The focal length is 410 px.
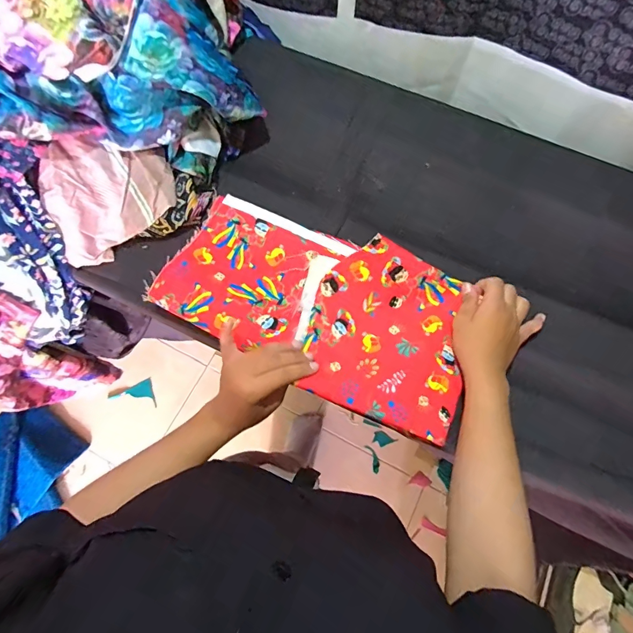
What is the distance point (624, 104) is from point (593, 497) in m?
0.630

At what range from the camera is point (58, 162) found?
475 mm

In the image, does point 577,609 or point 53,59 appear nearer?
point 53,59

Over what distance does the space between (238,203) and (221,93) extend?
134 mm

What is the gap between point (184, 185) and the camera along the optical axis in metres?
0.528

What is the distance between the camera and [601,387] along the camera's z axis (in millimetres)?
589

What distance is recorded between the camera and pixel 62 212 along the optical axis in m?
0.497

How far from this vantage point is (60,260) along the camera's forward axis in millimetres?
513

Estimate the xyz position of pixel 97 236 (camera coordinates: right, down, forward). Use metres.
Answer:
(-0.279, -0.101, 0.517)

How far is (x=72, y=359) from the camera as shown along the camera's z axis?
0.751m

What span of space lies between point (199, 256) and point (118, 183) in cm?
13.8

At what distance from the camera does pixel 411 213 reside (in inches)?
23.30

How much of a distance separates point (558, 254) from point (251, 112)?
0.466 m

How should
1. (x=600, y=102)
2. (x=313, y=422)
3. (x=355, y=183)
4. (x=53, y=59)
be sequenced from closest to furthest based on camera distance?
(x=53, y=59) < (x=355, y=183) < (x=600, y=102) < (x=313, y=422)

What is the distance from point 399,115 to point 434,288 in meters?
0.276

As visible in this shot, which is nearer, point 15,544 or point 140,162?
point 15,544

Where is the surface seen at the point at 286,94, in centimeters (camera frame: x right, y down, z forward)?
(-4.6, -33.6, 61.7)

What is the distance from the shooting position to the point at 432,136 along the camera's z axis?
1.917 ft

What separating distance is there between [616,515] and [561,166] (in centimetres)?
46.5

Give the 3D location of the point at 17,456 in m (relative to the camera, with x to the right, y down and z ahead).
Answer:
(-0.916, 0.430, 1.247)

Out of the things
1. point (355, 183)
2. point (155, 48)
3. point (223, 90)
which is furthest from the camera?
point (355, 183)

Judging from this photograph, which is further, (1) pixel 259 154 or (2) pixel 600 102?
(2) pixel 600 102

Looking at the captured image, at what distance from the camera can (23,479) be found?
4.106ft
